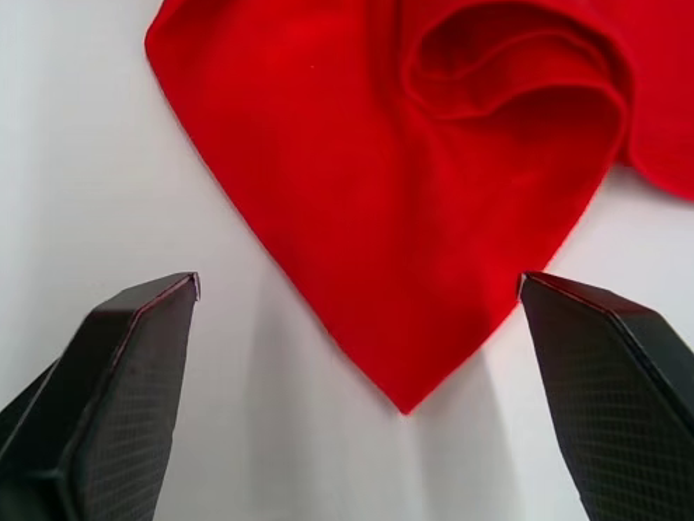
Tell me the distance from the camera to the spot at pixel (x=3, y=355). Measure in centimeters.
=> 11.8 cm
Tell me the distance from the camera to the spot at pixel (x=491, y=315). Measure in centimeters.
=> 12.6 cm
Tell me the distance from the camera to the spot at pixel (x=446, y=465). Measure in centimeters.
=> 11.7 cm
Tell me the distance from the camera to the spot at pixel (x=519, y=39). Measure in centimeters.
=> 12.6 cm
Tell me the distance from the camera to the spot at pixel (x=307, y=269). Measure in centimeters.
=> 12.9 cm
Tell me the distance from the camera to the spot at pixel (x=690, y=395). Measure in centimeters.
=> 6.2 cm
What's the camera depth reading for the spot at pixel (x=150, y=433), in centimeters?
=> 7.5 cm
